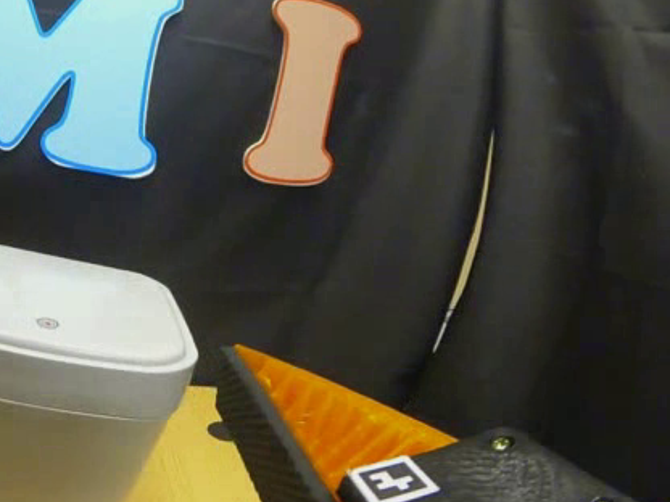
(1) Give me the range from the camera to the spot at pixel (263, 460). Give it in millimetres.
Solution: 123 mm
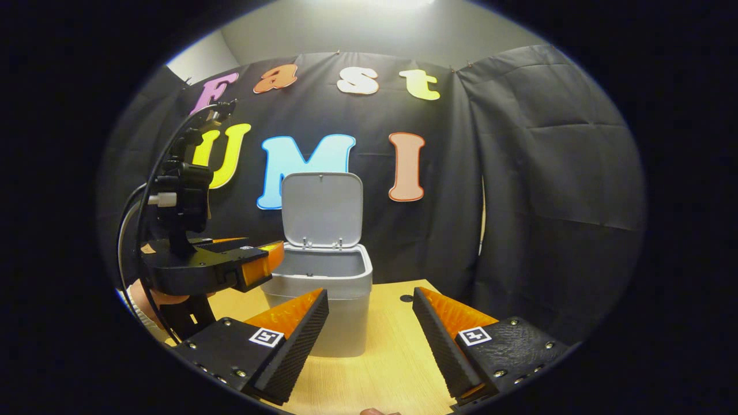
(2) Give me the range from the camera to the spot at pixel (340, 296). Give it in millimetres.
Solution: 251 mm
